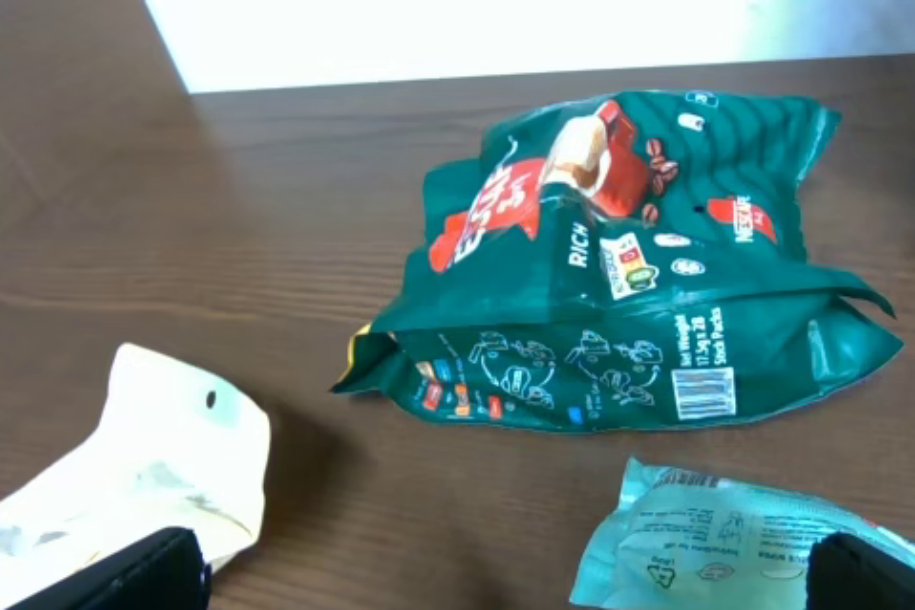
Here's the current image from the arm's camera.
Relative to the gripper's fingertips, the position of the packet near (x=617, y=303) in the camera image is higher.
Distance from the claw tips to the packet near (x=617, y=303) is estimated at 151mm.
